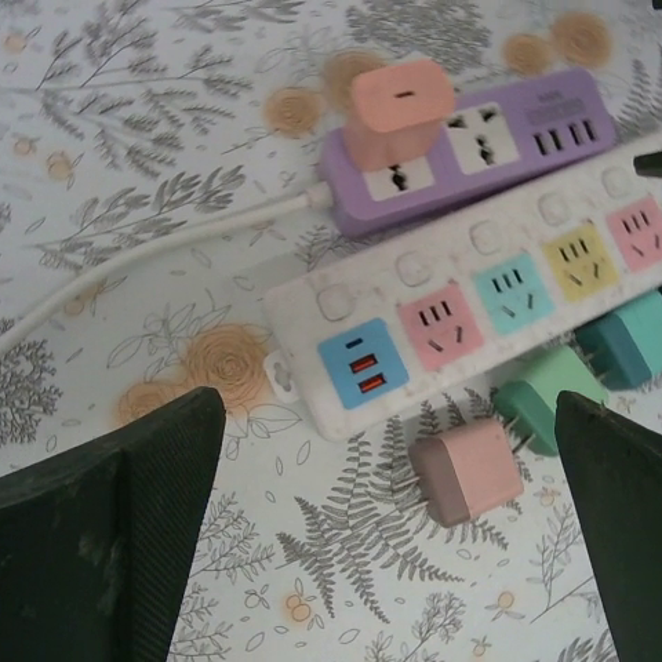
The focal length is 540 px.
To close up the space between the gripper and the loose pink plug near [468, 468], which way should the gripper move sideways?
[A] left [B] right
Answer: B
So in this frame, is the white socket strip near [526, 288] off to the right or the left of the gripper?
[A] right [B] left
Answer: A
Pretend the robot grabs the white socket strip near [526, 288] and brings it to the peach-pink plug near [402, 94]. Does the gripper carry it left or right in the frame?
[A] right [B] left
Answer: B
